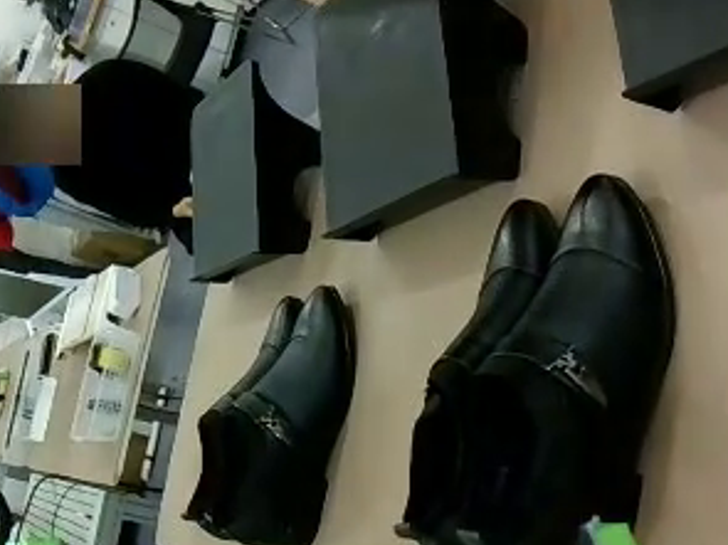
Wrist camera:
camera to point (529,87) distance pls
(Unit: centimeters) It's roughly 76 centimeters from the lens.
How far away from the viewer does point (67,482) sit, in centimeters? 231 centimeters, roughly.
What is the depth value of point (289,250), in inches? Its depth is about 41 inches.
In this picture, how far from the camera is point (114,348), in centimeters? Somewhere near 211 centimeters.
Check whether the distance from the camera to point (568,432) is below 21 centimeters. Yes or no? no
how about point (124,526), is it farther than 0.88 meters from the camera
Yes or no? yes
